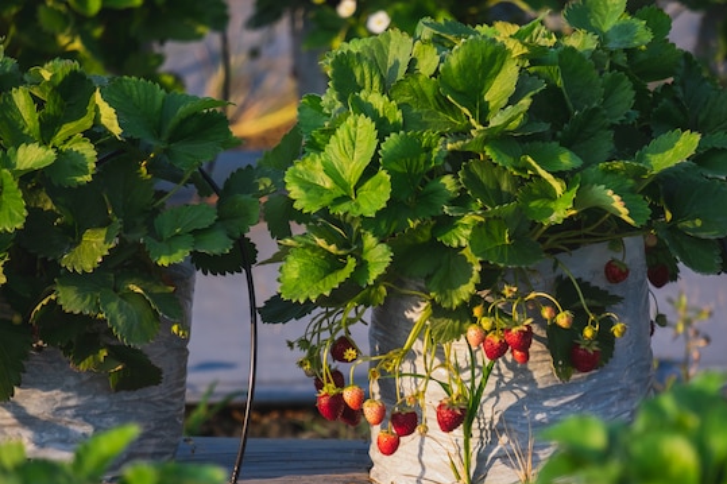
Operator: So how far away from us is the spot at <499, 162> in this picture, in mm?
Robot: 1688 mm
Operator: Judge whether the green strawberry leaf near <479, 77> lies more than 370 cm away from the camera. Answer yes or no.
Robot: no
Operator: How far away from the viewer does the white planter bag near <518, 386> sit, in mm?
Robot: 1776 mm
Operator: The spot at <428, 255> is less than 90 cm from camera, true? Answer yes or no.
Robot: no
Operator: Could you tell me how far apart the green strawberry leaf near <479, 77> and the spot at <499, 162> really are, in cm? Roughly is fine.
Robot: 8 cm
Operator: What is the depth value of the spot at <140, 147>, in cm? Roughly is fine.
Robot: 183 cm
